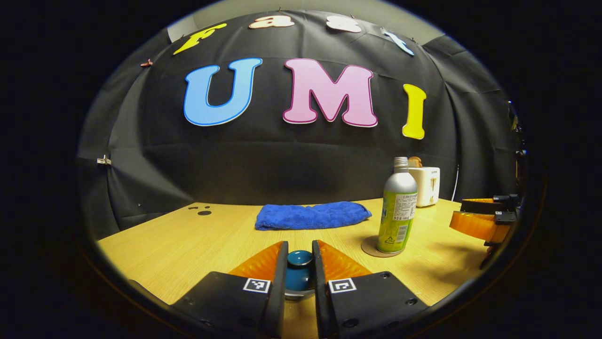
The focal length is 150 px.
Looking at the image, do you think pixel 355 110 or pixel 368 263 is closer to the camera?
pixel 368 263

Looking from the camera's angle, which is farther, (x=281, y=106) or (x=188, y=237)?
(x=281, y=106)

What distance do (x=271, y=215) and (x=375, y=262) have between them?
32.9 cm

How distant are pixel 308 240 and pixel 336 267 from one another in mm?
252

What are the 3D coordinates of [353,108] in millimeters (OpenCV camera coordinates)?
(199, -273, 496)

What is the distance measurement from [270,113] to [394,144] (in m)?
0.52

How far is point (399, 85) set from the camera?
0.47 meters

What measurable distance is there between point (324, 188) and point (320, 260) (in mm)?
492

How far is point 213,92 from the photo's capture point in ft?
1.39

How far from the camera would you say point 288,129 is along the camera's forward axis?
1.683ft

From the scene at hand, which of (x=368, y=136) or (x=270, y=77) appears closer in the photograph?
(x=270, y=77)

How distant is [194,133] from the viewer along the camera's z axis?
1.503 ft

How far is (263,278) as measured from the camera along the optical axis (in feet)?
0.24

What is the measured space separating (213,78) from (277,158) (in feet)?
1.54

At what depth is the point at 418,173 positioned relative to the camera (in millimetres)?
440

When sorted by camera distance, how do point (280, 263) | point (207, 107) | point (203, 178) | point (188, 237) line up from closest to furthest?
point (280, 263), point (188, 237), point (207, 107), point (203, 178)

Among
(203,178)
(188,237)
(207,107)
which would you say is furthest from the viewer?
(203,178)

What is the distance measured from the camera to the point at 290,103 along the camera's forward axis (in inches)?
19.30

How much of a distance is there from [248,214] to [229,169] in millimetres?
207

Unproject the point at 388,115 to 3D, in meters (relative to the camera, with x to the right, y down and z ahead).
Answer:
(0.364, -0.266, 0.506)

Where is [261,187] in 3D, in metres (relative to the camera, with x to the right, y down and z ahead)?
(-0.153, 0.072, 0.564)

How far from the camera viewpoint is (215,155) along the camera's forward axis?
50.5 cm

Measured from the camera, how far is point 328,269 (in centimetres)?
8.6
